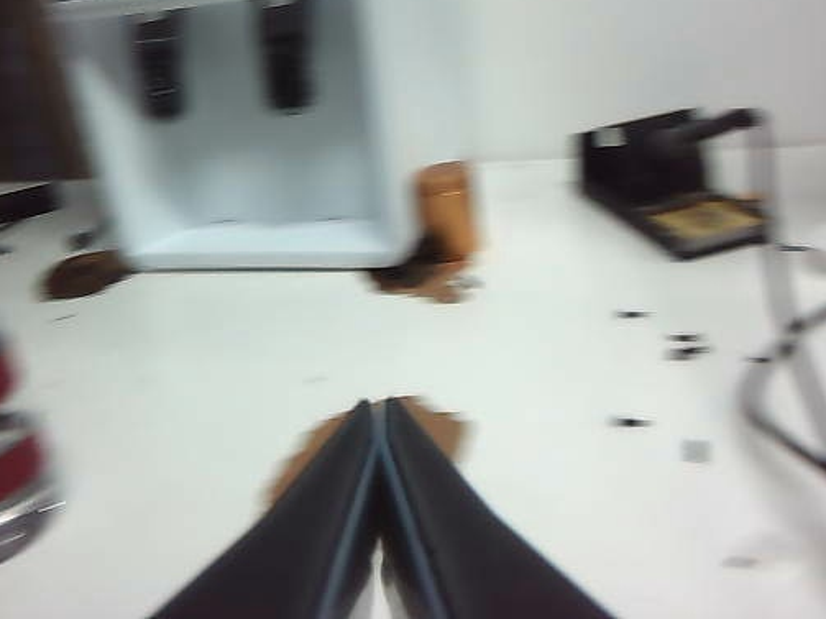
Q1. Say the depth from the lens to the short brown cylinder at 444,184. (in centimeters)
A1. 54.6

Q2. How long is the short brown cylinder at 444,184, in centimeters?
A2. 7.5

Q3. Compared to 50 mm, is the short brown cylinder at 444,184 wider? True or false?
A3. False

